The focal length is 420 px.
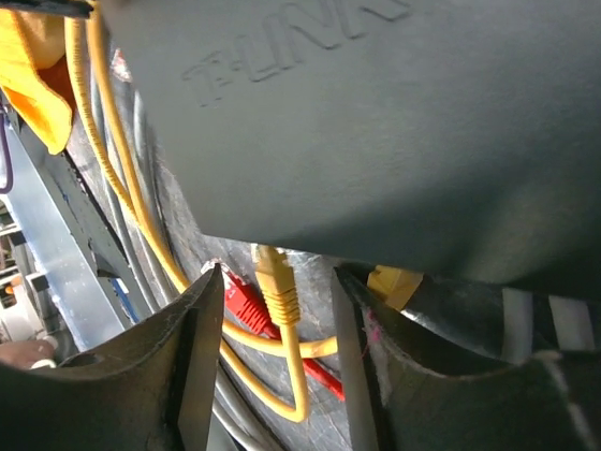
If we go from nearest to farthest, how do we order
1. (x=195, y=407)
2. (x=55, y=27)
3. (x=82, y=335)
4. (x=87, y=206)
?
1. (x=195, y=407)
2. (x=55, y=27)
3. (x=87, y=206)
4. (x=82, y=335)

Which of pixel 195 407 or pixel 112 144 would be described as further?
pixel 112 144

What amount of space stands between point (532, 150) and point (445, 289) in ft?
0.24

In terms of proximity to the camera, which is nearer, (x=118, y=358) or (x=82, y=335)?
(x=118, y=358)

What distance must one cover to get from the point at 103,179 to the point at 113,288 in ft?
0.46

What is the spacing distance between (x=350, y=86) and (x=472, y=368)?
51 mm

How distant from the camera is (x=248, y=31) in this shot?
0.09 m

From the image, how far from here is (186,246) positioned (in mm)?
246

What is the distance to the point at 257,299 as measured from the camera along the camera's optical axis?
20.0cm

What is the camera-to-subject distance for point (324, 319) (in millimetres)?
171

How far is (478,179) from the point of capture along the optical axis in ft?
0.21

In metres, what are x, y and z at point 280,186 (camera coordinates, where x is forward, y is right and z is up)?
(0.106, -0.005, 0.010)

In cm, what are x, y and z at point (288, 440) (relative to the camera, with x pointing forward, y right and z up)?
(24.4, -0.7, -12.5)

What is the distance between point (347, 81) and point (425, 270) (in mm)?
38

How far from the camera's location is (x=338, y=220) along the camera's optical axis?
0.10 m

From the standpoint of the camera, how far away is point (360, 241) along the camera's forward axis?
0.305ft

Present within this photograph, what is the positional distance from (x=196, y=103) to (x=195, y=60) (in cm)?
1.4

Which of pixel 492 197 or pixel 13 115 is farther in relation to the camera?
pixel 13 115

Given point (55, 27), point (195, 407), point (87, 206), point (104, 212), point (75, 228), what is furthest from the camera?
point (75, 228)

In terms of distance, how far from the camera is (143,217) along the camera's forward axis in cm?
24.4

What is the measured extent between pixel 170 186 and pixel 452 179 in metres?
0.19

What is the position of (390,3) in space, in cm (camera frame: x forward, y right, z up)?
(6.1, 1.3, 3.2)

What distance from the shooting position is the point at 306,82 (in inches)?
3.20
